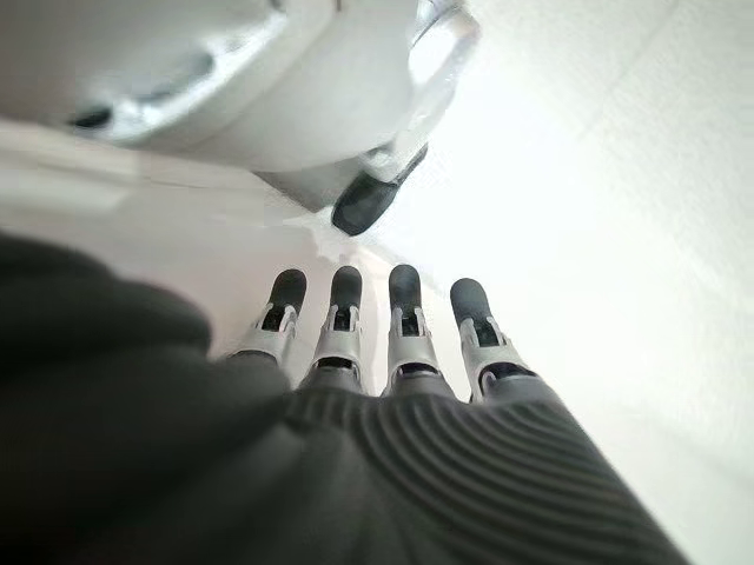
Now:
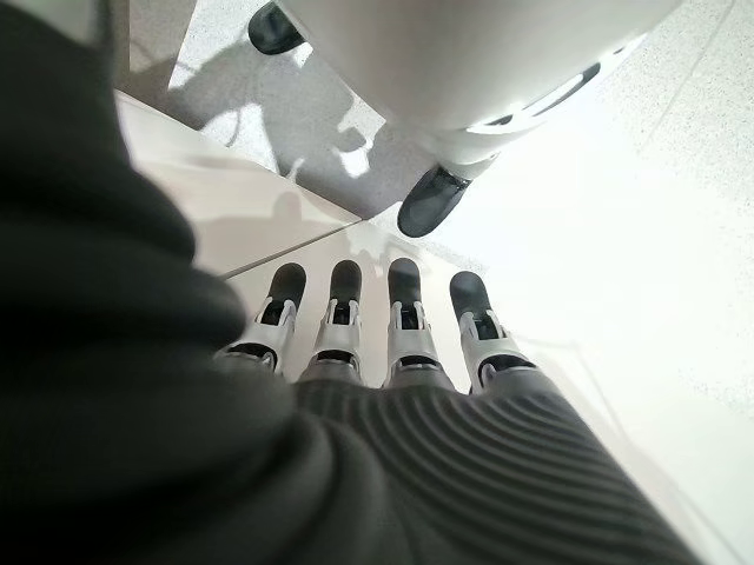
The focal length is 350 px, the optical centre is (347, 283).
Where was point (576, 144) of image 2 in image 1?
[506, 149]
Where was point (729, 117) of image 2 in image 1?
[649, 136]
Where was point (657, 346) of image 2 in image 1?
[570, 352]
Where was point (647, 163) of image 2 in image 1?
[569, 173]
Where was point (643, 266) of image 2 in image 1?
[561, 273]
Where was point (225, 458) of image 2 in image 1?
on the gripper
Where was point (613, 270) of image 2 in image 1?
[533, 275]
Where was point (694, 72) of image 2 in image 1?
[619, 90]
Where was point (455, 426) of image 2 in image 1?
on the gripper
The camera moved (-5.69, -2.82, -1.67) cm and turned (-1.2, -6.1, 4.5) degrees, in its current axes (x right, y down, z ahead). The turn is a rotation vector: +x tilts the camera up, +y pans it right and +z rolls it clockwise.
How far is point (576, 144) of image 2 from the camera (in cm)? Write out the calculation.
Match in image 1: (506, 149)
Lens distortion: small
Without the rotation = (506, 149) rotated by (1.2, 6.1, -4.5) degrees = (543, 118)
Shift in x = 543 − 576 = -33 px
Pixels from centre = 543 − 347 = 196 px
Depth = (focal length × move right − pixels from centre × move ahead) ÷ shift = (350 × (-5.69) − 196 × (-1.67)) ÷ (-33) = (-1991.5 − (-327.32)) ÷ (-33) = -1664.18 ÷ (-33) = 50.4 cm
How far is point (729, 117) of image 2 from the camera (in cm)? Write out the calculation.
Match in image 1: (649, 136)
Lens distortion: too large to triangulate
Depth ≈ 45.6 cm
